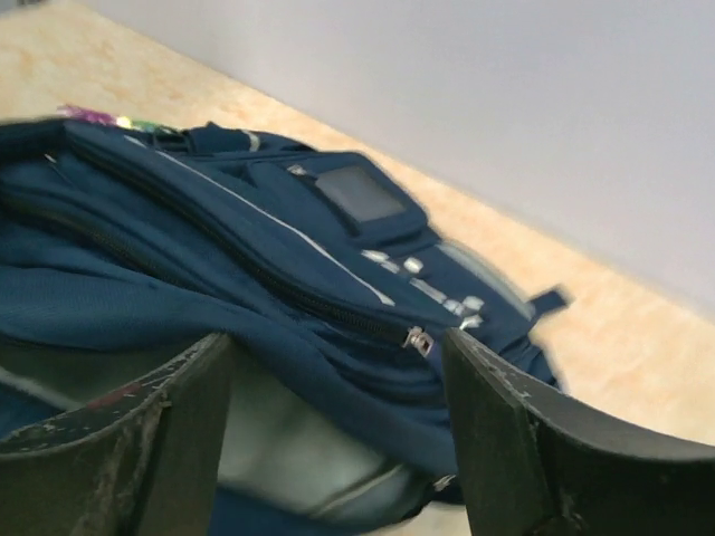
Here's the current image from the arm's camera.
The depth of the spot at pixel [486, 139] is 22.6 inches.
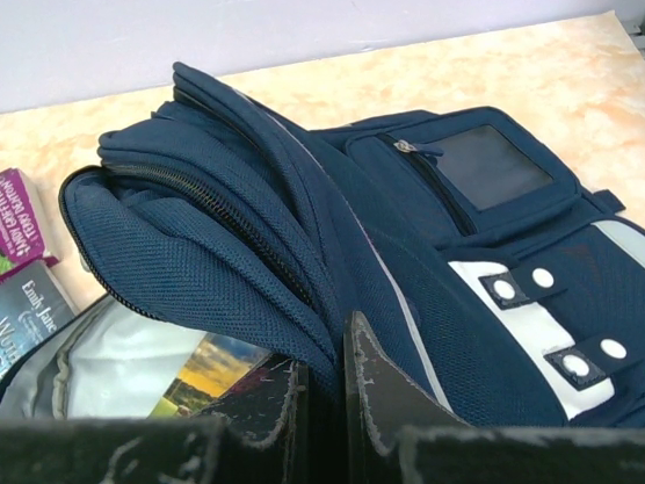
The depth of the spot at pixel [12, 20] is 22.5 inches.
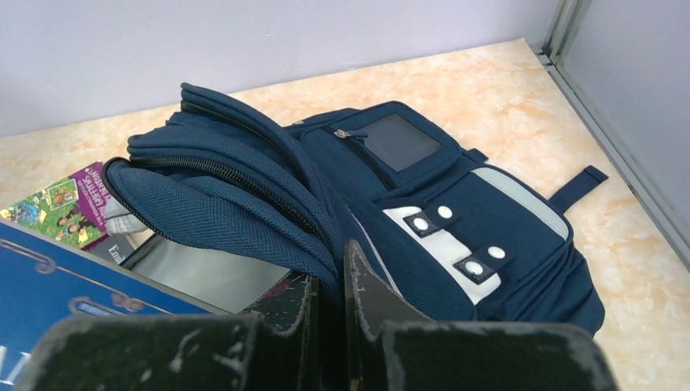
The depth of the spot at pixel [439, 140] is 17.6 inches.
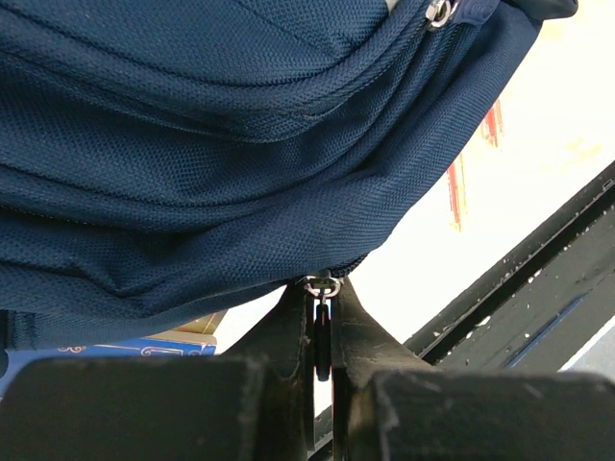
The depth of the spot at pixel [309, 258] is 4.4 inches.
